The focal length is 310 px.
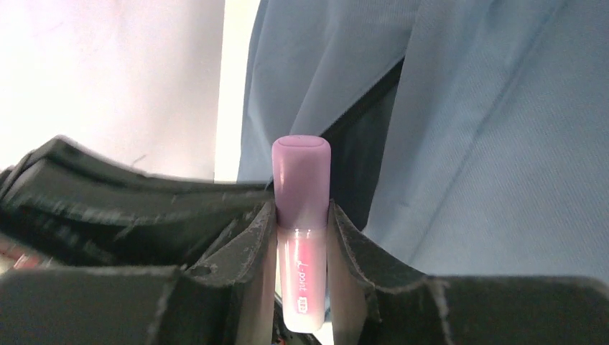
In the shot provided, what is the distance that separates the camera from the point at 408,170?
0.585ft

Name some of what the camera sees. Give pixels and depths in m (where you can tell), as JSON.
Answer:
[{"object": "pink highlighter", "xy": [301, 216], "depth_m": 0.141}, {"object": "bag", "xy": [360, 165]}]

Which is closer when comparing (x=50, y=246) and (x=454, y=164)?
(x=50, y=246)

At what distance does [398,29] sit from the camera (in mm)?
171

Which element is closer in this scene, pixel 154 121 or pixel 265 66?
pixel 265 66

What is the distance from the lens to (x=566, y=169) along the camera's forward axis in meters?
0.141

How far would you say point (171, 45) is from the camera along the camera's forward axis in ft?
1.669

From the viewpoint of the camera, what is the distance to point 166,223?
13.8 cm

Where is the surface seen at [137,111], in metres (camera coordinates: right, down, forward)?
(-0.288, -0.105, 0.523)

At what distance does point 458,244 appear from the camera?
174 mm

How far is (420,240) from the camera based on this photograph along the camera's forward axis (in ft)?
0.604

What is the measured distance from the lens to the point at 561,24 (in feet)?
0.431

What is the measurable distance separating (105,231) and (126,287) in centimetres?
11.0

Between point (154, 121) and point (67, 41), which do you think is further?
point (154, 121)

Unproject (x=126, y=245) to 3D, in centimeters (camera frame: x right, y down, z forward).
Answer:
(-7.7, 3.1, 13.2)

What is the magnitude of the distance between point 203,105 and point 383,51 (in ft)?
1.498

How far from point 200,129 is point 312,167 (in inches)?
20.19

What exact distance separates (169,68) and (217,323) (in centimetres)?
55.9
